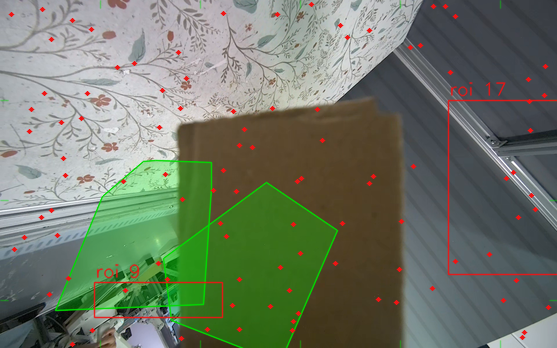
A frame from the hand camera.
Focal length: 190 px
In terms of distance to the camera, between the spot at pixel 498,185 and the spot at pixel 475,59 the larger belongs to the spot at pixel 498,185.
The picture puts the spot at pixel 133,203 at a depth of forty centimetres.
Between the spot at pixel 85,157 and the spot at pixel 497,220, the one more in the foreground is the spot at pixel 85,157.
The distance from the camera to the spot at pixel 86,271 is fifty-two centimetres.
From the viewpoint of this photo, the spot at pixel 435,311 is seventy centimetres away.
